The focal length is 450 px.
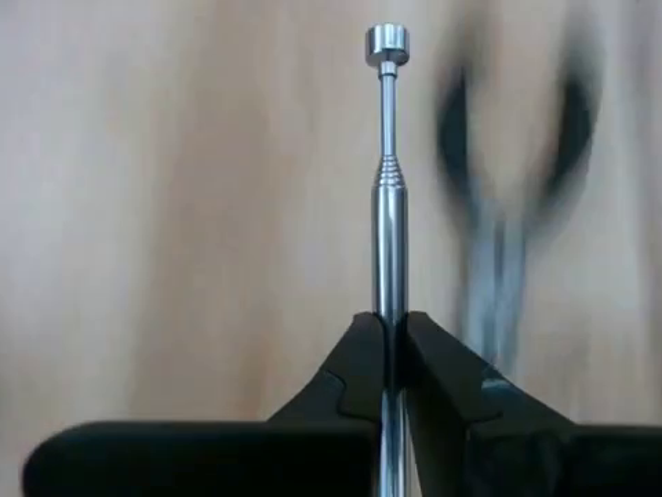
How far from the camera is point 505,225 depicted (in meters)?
0.151

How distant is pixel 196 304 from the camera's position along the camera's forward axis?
0.149 meters

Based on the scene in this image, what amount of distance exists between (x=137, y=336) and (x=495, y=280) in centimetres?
11.8

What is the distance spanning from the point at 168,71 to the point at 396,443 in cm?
15.8

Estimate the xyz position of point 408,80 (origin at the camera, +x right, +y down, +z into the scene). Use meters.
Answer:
(0.030, -0.064, 0.170)

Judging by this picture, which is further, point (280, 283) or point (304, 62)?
point (304, 62)

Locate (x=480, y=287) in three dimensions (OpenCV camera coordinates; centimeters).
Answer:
(4.9, 1.3, 14.5)

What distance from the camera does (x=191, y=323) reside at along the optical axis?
0.481 ft

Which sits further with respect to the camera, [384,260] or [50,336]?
[50,336]

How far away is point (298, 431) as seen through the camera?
3.5 centimetres

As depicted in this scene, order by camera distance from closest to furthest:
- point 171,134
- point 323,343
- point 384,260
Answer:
point 384,260 < point 323,343 < point 171,134

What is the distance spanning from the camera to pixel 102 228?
6.25 inches

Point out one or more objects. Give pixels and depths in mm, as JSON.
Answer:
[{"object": "thin silver rod", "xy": [388, 193], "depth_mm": 102}]

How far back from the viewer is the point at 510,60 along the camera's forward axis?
169 millimetres

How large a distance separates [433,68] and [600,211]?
8.1 cm

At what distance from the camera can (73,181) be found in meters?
0.165

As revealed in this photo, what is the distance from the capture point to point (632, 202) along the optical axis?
0.151 metres

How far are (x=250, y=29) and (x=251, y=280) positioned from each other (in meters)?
0.103
